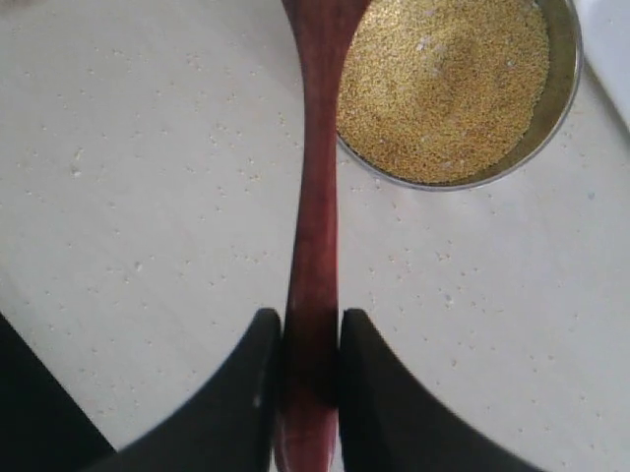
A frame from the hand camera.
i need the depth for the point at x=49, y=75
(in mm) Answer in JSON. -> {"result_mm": 318}
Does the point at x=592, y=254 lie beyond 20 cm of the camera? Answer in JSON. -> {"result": true}
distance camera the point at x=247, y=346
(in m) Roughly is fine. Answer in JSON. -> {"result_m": 0.10}
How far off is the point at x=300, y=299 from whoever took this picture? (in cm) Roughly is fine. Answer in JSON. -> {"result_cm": 11}
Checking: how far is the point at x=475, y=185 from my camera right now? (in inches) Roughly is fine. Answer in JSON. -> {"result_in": 10}
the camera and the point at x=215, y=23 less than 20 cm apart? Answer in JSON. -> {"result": false}
